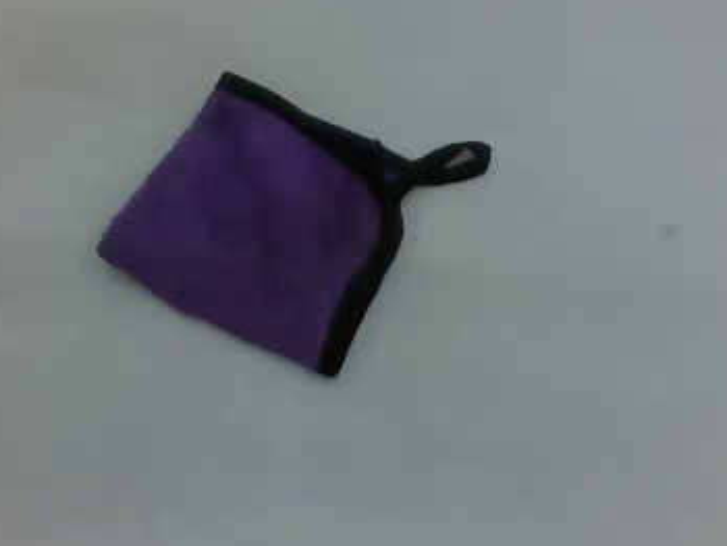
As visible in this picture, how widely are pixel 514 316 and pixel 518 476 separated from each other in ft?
0.24

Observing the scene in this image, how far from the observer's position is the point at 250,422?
0.51 metres

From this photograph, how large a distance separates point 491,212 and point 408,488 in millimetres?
142

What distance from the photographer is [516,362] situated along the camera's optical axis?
53.4 centimetres

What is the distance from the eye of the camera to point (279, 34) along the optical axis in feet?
2.06

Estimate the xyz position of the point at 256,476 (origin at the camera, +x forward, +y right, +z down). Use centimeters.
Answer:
(49.7, -4.2, 8.1)

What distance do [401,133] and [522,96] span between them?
63mm

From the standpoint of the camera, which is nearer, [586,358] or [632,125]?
[586,358]

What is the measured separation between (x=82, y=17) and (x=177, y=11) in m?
0.05

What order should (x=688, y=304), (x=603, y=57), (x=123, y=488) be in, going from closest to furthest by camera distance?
(x=123, y=488) → (x=688, y=304) → (x=603, y=57)

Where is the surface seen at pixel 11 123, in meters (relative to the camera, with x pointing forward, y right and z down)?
(0.585, -0.164, -0.070)

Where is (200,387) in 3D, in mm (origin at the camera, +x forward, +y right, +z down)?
(517, -67, 47)

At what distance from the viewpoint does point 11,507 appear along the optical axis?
0.48 m

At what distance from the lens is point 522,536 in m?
0.49

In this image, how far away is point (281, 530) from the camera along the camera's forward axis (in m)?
0.49

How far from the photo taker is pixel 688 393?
53.2 cm

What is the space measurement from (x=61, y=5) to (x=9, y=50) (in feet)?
0.12

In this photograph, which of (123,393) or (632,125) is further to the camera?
(632,125)

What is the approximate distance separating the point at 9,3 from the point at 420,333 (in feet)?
0.88

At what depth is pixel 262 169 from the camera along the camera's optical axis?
56.1cm

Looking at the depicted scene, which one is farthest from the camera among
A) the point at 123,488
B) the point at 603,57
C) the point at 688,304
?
the point at 603,57

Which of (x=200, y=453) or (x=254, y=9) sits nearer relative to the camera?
(x=200, y=453)

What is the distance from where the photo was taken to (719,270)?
1.859 feet
